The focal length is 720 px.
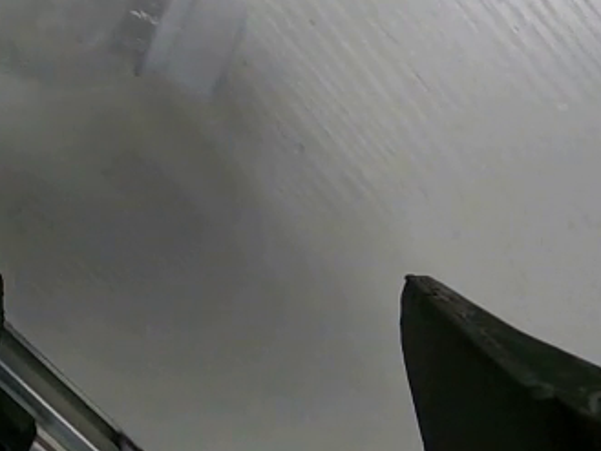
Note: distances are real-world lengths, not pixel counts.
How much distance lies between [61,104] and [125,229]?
5.2 centimetres

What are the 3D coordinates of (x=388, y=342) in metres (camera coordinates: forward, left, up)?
(0.115, -0.013, -0.018)

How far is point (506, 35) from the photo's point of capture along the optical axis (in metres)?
0.23

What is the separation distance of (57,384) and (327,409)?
0.366 ft

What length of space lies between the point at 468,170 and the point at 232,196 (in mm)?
81

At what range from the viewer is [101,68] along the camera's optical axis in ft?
0.76

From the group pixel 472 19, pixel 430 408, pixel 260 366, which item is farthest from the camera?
pixel 260 366

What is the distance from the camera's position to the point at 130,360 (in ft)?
0.95

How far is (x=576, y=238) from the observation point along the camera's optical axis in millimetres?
262

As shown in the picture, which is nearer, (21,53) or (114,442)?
(21,53)

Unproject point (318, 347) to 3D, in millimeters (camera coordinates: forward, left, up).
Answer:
(284, -6, -47)

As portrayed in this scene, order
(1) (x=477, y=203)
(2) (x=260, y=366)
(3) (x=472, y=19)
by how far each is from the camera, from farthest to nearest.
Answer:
(2) (x=260, y=366), (1) (x=477, y=203), (3) (x=472, y=19)

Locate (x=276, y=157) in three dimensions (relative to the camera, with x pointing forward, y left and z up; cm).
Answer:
(24.8, 0.8, 2.3)

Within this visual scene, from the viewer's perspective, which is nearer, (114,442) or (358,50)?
(358,50)

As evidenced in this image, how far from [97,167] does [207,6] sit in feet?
0.23

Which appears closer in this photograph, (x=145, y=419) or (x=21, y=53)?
(x=21, y=53)

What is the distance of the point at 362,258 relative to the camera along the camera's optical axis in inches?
10.48

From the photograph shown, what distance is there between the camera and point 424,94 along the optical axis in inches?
9.36

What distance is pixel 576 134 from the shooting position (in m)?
0.24

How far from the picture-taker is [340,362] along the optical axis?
28.8cm

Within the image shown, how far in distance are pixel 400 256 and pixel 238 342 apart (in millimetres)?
72

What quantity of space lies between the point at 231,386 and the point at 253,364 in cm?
1.4

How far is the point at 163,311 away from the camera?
0.28 metres
